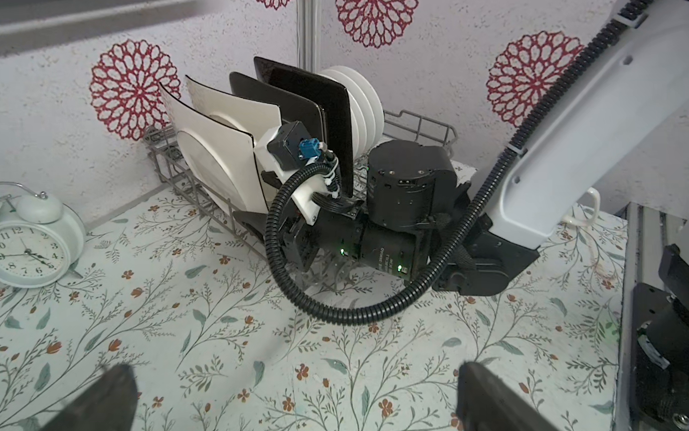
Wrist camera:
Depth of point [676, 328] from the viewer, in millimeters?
423 mm
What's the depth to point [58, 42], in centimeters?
43.3 cm
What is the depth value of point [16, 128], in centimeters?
43.0 cm
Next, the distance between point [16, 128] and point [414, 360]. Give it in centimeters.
62.8 cm
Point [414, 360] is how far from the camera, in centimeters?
42.6 cm
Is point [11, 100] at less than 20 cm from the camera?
nope
